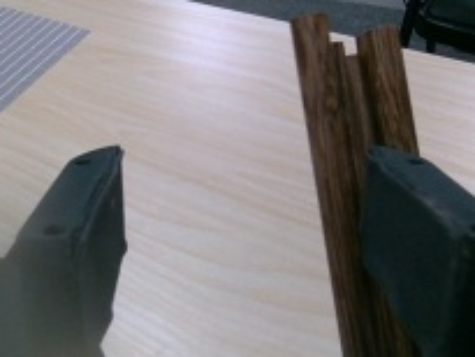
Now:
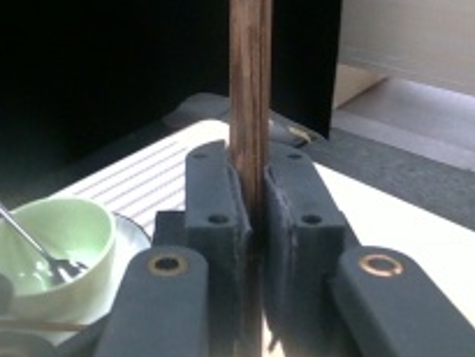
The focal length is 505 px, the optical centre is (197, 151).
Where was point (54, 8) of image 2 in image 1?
out of view
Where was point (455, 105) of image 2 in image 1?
out of view
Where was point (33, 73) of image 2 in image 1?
out of view
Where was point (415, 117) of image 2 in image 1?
out of view
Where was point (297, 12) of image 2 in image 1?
out of view
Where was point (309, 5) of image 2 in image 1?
out of view
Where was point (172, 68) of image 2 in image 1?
out of view
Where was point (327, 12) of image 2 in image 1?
out of view
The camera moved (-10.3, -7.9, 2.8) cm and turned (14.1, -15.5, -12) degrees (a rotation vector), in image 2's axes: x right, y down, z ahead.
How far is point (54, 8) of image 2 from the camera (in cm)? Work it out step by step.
In image 1: out of view, so can't triangulate
Estimated depth: about 145.6 cm
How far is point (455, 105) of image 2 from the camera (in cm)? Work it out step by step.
In image 1: out of view, so can't triangulate
Estimated depth: about 194.3 cm
